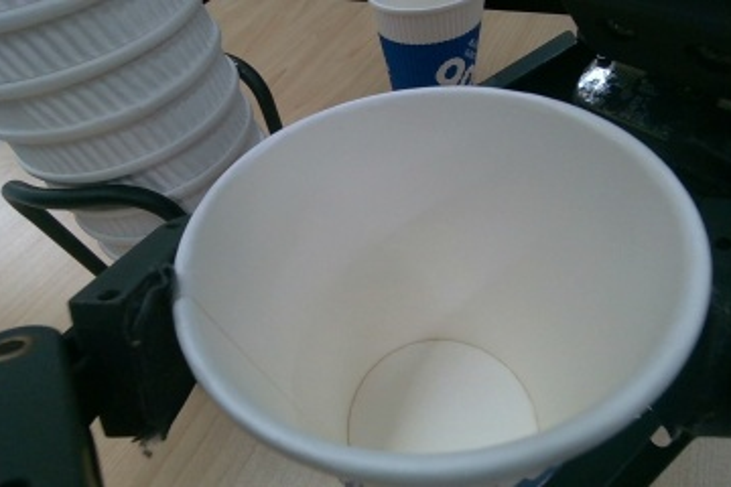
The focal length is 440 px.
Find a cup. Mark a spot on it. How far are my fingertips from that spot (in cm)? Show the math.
Where the fingertips would meet: at (412, 272), depth ≈ 11.4 cm
Cup: at (443, 283), depth ≈ 13.0 cm
Ahead = object depth - fingertip depth = 13.0 - 11.4 = 1.6 cm
Right of the fingertips ≈ 1.1 cm
Down from the fingertips ≈ 0.4 cm
Straight-line distance = √(ahead² + right² + down²) = √(1.6² + 1.1² + 0.4²) = 2.0 cm
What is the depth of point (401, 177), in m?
0.109
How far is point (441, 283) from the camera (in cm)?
13.1
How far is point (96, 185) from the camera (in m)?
0.133
